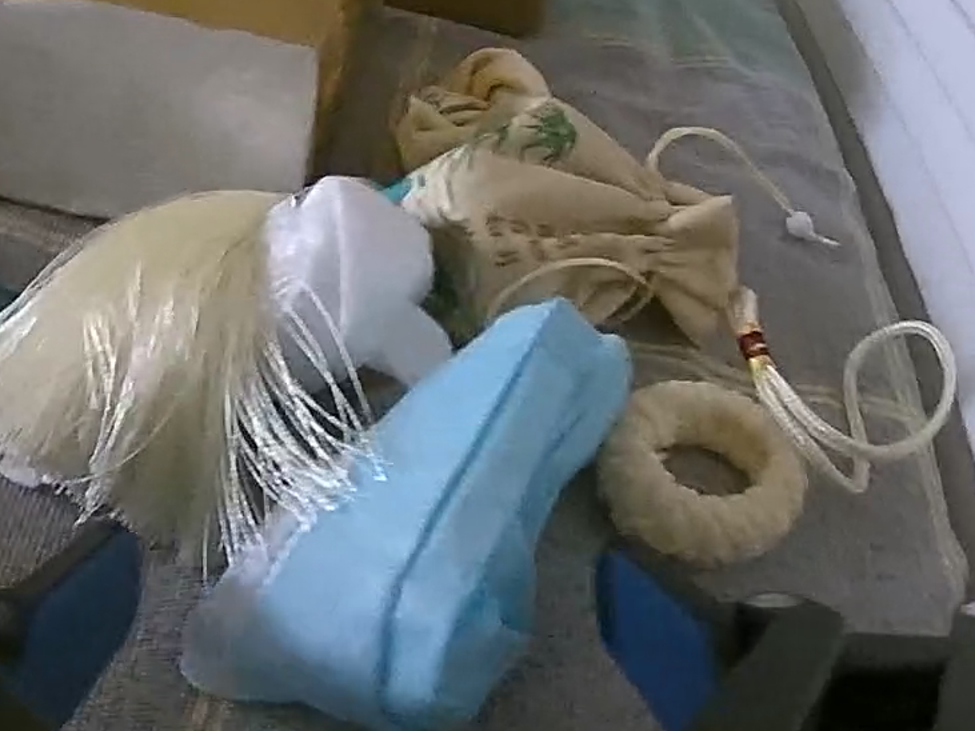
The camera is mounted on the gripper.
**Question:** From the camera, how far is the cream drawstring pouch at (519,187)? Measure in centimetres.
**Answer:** 20.9 cm

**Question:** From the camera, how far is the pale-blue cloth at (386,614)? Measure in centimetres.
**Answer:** 13.7 cm

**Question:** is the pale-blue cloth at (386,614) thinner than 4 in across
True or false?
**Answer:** true

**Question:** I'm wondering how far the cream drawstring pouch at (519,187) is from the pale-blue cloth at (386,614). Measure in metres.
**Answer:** 0.104 m

